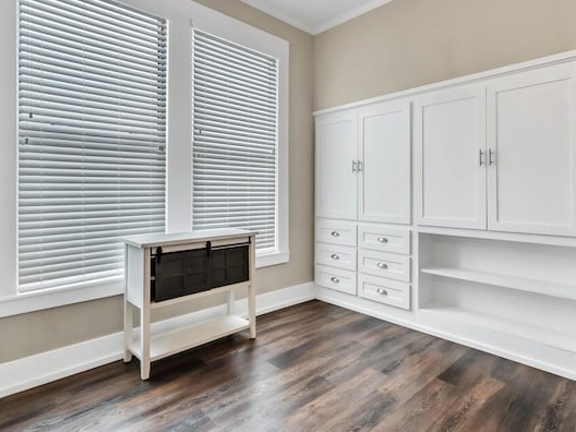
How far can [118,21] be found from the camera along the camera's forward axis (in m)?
2.50

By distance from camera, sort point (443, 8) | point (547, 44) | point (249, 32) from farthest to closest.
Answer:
point (249, 32)
point (443, 8)
point (547, 44)

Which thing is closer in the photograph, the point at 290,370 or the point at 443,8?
the point at 290,370

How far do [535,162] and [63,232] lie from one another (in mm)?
3071

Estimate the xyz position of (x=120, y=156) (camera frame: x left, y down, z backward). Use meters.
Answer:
(1.17, -0.42, -2.55)

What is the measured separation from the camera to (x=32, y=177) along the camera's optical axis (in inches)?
86.6

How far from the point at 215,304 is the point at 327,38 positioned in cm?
289

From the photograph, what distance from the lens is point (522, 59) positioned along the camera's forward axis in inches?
89.5

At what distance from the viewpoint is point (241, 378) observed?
222 centimetres

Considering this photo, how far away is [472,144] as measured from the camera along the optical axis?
8.15 ft

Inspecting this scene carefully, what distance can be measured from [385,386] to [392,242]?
4.23 ft

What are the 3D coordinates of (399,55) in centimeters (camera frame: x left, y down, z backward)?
(-99, -142, -302)

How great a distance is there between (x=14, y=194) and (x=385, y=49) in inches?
118

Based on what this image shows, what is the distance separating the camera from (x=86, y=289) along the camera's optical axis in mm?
2393

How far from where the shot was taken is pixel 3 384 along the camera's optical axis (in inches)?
83.5

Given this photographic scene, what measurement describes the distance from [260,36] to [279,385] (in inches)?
115

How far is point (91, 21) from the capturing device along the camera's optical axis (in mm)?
2383

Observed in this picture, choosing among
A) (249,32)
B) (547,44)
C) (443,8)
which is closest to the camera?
(547,44)

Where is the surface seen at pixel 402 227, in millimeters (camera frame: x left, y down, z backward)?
(-985, 99, -2949)

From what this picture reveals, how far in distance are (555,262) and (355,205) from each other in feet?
5.37

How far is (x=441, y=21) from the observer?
2723 mm

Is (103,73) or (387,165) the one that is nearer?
(103,73)

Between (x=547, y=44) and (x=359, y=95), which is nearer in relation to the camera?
(x=547, y=44)
